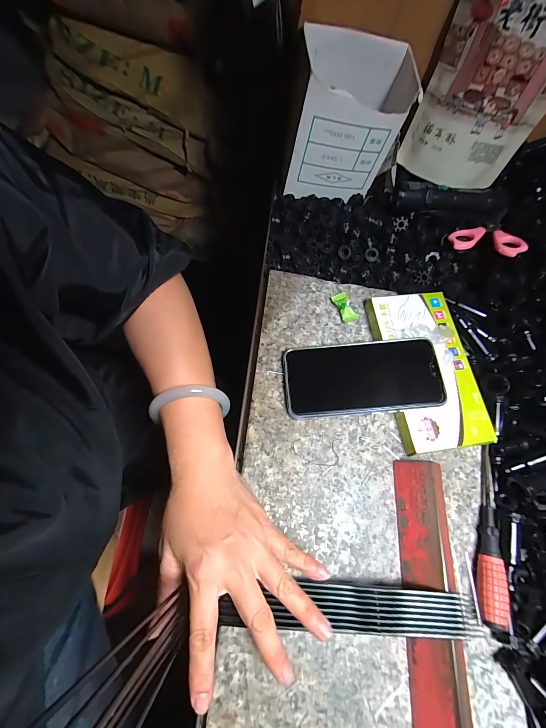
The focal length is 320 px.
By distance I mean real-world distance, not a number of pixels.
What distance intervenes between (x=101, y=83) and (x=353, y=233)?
0.87 metres

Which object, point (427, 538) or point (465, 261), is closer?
point (427, 538)

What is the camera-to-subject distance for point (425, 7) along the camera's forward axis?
0.39 metres

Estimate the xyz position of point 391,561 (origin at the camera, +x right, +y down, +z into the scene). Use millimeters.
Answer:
(108, 179, 293)

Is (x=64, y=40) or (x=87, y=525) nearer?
(x=87, y=525)

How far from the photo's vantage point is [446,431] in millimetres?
324

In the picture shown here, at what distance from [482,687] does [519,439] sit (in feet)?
0.73

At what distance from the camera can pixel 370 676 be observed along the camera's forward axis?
0.853 ft

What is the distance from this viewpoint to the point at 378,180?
16.96 inches

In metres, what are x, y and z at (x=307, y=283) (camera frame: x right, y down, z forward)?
(0.041, -0.098, 0.392)

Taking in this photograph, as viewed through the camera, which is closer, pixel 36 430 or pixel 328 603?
pixel 36 430

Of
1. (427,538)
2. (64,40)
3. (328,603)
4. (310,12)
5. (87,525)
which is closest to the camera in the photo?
(328,603)

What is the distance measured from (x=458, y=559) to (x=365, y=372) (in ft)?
0.64

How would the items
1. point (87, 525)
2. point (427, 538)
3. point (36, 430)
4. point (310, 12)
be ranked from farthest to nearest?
1. point (310, 12)
2. point (87, 525)
3. point (427, 538)
4. point (36, 430)

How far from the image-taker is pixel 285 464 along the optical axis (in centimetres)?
31.0

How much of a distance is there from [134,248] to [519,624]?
0.46 metres

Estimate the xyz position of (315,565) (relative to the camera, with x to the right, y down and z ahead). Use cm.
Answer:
(3.5, 16.3, 26.1)

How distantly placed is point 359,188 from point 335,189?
34 millimetres

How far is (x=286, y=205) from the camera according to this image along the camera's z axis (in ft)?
1.40

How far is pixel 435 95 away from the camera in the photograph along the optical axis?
1.220ft

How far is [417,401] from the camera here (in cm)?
31.9

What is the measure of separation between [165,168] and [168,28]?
1.418 feet

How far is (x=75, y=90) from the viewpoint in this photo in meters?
0.88
